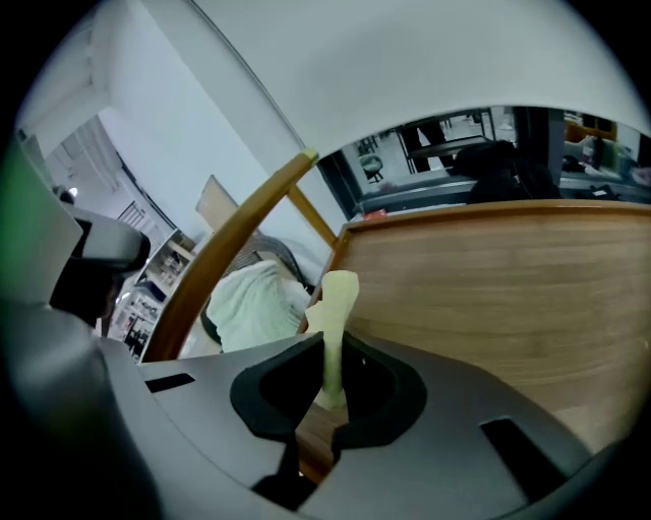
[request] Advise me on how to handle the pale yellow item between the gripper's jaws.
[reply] Hold it with a gentle, steady grip so it isn't crushed or dropped.
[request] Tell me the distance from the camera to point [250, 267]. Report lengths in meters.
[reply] From the viewpoint of this photo, point [250, 267] is 0.67 meters away.
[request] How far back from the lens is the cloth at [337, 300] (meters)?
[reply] The scene depth at the cloth at [337, 300] is 0.11 meters.
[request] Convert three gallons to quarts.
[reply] Three gallons is 12 quarts.
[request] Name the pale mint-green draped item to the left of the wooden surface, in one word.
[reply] Cloth
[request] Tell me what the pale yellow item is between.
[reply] It is between the black jaws of the gripper.
